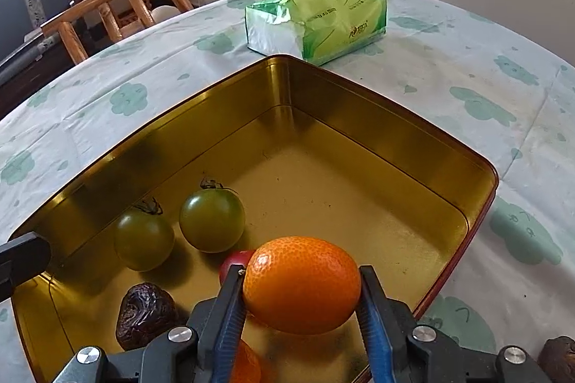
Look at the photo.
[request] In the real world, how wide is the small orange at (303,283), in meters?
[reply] 0.039 m
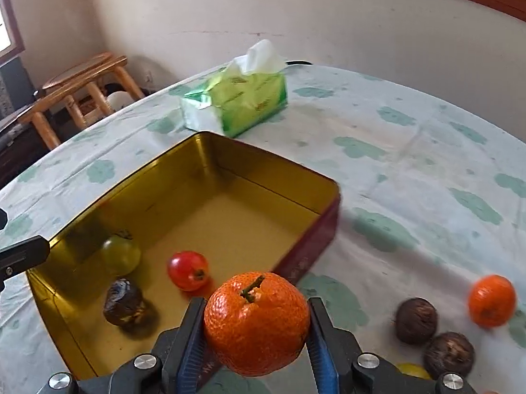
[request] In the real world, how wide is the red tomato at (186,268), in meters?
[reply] 0.032 m
